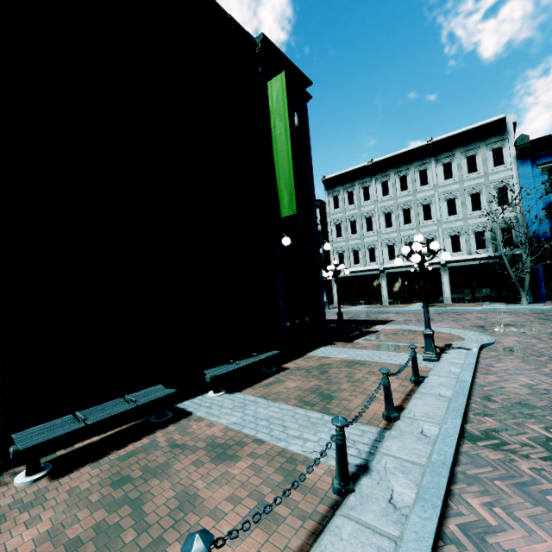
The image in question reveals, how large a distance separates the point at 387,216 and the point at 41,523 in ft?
89.5

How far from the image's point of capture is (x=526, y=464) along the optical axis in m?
3.68

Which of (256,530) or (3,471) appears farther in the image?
(3,471)

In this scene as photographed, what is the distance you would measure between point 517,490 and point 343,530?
224 cm

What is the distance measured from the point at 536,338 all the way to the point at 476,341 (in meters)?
2.22

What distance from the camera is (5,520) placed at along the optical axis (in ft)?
10.8

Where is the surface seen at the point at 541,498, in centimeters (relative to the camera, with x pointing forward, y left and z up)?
(313, -301, -252)

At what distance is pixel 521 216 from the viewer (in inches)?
765

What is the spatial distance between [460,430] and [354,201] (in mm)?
25672

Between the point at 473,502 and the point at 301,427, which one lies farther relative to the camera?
the point at 301,427

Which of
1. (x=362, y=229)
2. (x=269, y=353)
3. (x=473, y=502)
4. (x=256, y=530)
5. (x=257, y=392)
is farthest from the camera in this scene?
(x=362, y=229)

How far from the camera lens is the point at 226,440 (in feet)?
15.3

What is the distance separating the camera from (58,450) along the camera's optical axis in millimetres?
4789

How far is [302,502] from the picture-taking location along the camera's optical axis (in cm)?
319

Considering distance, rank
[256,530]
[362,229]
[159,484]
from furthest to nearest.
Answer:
[362,229], [159,484], [256,530]

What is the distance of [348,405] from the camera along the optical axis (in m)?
5.59

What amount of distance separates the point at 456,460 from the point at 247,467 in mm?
2940

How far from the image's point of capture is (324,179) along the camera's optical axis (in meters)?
28.8

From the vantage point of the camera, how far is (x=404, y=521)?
2811 millimetres

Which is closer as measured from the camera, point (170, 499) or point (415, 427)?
point (170, 499)

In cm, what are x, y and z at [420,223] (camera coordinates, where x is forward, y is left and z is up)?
(2394, -1253, 453)

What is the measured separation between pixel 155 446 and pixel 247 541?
8.50 feet

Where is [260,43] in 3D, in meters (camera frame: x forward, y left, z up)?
(10.28, 0.59, 8.66)
